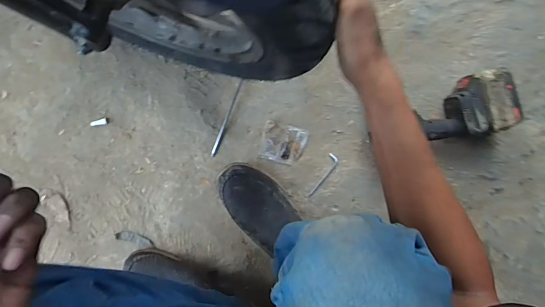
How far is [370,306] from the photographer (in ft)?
0.657

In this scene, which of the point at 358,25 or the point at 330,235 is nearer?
the point at 330,235

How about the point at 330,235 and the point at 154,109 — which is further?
the point at 154,109

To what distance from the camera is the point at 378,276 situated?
0.208 metres

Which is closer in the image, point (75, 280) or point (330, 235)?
point (330, 235)

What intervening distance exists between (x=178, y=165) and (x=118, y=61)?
8.55 inches

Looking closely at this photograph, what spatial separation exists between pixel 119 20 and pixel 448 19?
62.5 centimetres

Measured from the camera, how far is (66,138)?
0.650 metres

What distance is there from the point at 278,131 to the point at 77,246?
1.399 ft

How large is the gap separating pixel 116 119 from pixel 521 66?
817 mm

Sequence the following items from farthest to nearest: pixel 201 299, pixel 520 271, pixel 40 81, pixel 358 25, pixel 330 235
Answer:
pixel 520 271 → pixel 40 81 → pixel 201 299 → pixel 358 25 → pixel 330 235

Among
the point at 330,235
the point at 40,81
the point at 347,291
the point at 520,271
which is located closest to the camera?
the point at 347,291

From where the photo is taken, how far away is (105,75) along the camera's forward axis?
64.7cm

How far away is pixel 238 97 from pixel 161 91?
5.62 inches

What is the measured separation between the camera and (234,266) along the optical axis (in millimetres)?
698

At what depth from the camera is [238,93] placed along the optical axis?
0.682m

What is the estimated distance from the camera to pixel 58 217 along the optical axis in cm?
65.2

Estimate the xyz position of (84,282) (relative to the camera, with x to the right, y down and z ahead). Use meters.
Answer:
(-0.174, 0.118, 0.337)

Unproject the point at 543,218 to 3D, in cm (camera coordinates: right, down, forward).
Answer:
(55.9, 13.3, 75.5)

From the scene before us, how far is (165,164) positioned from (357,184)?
37.1 cm

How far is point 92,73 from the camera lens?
64.2cm

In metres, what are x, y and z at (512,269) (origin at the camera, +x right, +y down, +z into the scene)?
(0.498, 0.240, 0.760)

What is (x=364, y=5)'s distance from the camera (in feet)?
1.046
